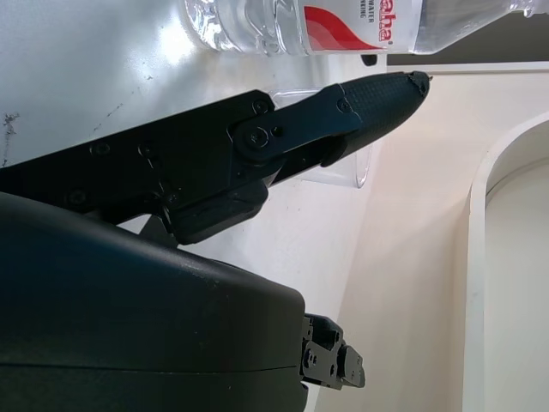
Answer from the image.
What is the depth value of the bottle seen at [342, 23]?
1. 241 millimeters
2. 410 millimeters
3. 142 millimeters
3.
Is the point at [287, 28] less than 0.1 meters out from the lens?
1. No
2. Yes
1.
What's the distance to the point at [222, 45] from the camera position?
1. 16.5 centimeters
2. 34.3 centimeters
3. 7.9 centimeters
1.
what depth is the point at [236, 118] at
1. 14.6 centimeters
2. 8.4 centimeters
2.
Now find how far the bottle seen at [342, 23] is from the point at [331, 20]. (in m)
0.005 meters.
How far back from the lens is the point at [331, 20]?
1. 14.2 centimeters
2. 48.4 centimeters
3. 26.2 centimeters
1.
